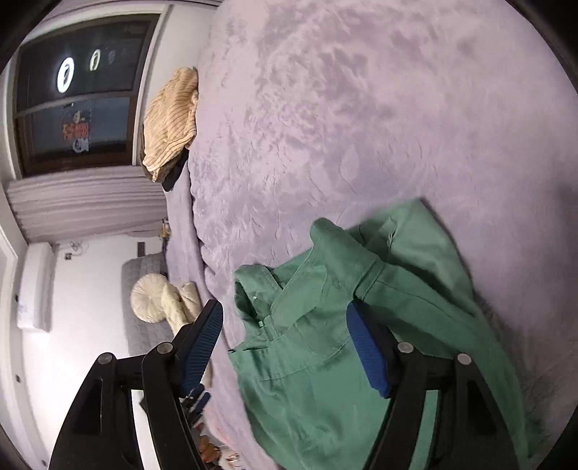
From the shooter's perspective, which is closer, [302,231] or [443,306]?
[443,306]

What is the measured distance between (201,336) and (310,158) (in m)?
0.153

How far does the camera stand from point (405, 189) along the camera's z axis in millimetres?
110

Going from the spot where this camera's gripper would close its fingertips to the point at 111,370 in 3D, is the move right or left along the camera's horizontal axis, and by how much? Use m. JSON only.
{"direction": "left", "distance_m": 0.066}

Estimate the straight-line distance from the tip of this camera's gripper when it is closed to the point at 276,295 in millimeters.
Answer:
93

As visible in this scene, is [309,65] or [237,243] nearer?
[309,65]

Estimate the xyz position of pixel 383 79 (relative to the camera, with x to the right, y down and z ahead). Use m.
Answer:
(0.064, -0.105, 0.101)

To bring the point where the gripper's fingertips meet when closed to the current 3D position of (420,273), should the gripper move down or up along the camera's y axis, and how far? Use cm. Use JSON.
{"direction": "up", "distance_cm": 2.2}

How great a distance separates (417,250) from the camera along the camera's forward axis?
99 millimetres

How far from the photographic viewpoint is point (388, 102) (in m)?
0.105

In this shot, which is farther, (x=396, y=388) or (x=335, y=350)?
(x=335, y=350)

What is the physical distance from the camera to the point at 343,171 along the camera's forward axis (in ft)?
0.481

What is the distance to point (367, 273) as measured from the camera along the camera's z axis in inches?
4.53

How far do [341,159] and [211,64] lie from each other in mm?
624

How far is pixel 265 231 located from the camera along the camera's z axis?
0.787ft

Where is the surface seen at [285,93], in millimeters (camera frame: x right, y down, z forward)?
(2, -160, 195)

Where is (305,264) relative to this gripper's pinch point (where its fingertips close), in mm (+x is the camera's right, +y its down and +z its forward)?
(16, -22, 43)

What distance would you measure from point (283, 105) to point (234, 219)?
16.7 centimetres

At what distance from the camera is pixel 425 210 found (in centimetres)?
9.7

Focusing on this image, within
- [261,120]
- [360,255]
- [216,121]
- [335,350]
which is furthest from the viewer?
[216,121]

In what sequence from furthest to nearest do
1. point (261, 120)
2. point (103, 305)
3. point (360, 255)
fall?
1. point (103, 305)
2. point (261, 120)
3. point (360, 255)

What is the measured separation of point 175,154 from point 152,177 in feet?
0.612

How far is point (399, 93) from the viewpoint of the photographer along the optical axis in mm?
96

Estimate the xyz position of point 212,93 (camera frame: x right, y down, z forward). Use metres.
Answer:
(-0.179, -0.388, 0.450)

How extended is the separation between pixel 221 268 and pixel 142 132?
83.1cm

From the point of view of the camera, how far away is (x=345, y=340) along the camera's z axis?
0.476 feet

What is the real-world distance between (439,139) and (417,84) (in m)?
0.037
